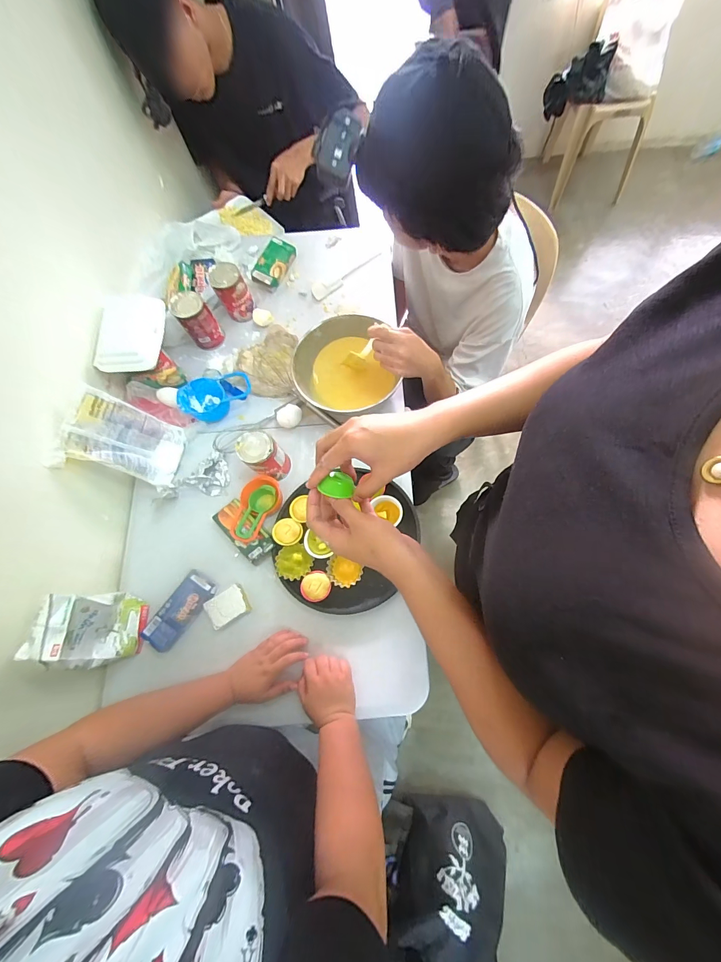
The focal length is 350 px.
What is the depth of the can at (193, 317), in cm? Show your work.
Edges: (177, 293), (218, 347)
Real span ~ 15.4 cm
Span in the image = sqrt((218 - 177)**2 + (347 - 293)**2) = 68 px
Distance from the camera = focal length * real span / span in the image = 350 * 15.4 / 68 = 79.3 cm
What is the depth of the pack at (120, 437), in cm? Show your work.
Edges: (62, 424), (181, 458)
Real span ~ 23.4 cm
Span in the image = sqrt((181 - 62)**2 + (458 - 424)**2) = 124 px
Distance from the camera = focal length * real span / span in the image = 350 * 23.4 / 124 = 66.0 cm
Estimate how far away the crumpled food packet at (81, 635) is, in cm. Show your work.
Edges: (19, 647), (140, 643)
Real span ~ 19.7 cm
Span in the image = sqrt((140 - 19)**2 + (647 - 643)**2) = 121 px
Distance from the camera = focal length * real span / span in the image = 350 * 19.7 / 121 = 57.0 cm
